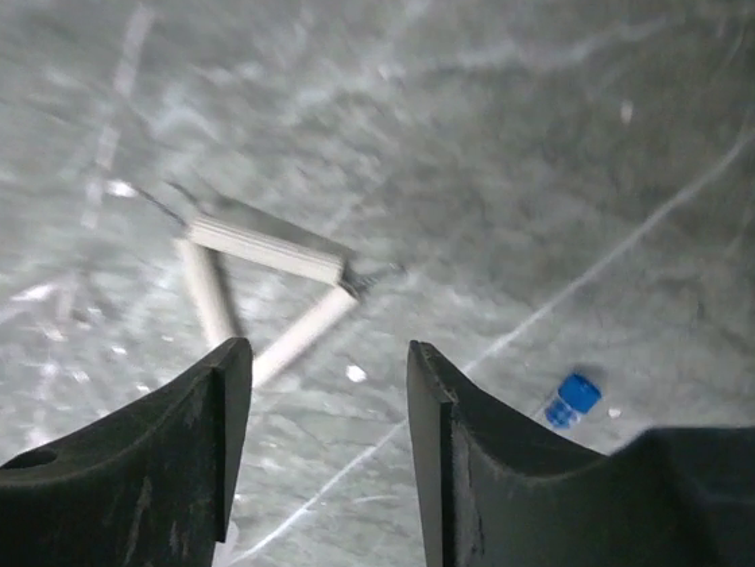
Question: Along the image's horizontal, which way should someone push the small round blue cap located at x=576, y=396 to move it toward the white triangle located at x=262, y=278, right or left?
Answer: left

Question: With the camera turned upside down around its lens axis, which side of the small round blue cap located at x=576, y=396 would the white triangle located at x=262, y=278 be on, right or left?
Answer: right

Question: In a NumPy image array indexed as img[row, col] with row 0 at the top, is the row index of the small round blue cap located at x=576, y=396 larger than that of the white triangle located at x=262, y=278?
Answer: yes

